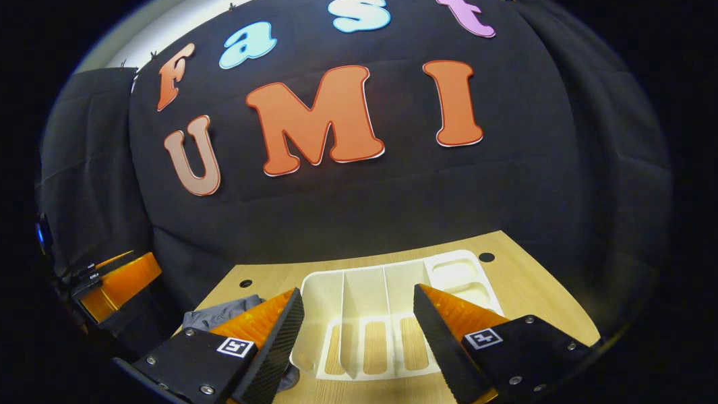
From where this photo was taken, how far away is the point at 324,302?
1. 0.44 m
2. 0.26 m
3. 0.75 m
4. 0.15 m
1
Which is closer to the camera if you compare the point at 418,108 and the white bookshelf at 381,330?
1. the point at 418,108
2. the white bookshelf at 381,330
2
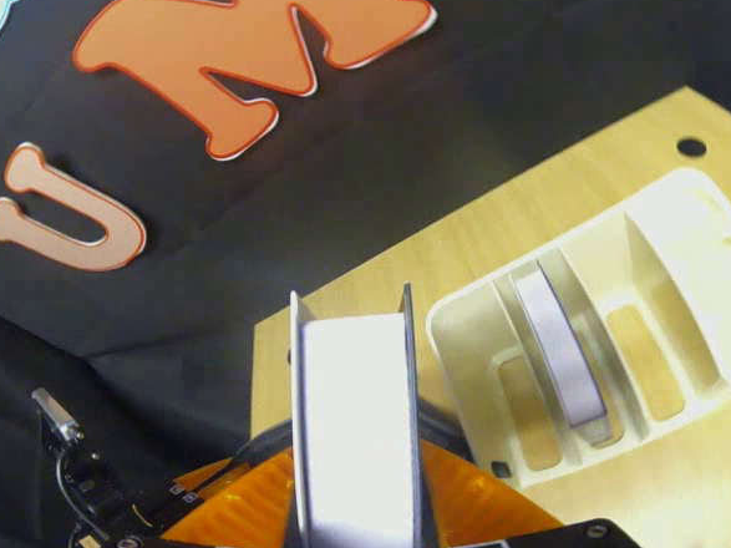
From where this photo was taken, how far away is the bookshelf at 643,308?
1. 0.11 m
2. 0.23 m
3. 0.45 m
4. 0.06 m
3
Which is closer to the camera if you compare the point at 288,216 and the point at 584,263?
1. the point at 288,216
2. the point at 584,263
2
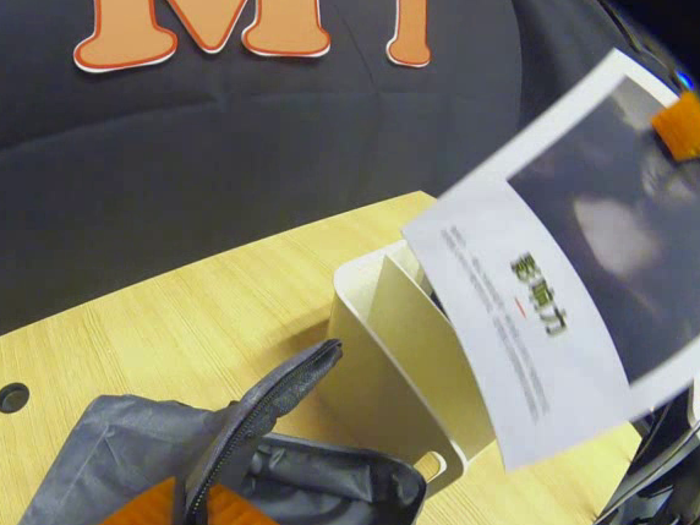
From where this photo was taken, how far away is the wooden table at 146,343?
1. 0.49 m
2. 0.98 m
1
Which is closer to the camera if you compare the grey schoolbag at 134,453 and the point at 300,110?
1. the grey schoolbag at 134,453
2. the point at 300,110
1
